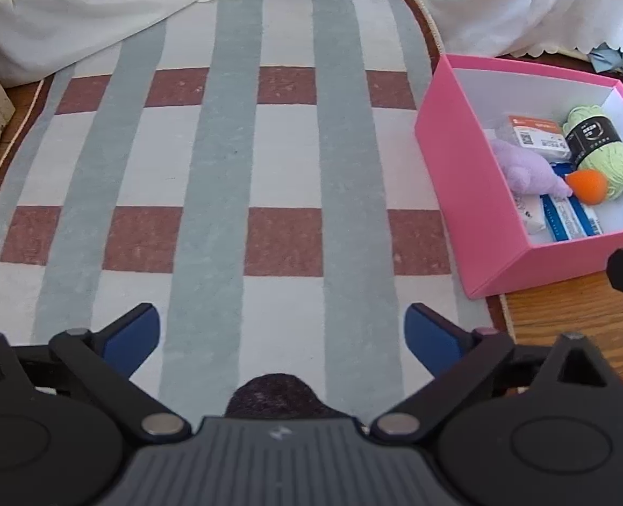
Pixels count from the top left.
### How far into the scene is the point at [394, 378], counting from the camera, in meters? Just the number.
0.316

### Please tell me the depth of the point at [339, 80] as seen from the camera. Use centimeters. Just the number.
45.4

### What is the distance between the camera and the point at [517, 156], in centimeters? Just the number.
33.6

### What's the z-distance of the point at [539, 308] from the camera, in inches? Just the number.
13.8

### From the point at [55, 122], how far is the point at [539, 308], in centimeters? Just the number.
58.6

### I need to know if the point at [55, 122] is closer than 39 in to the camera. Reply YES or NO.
YES

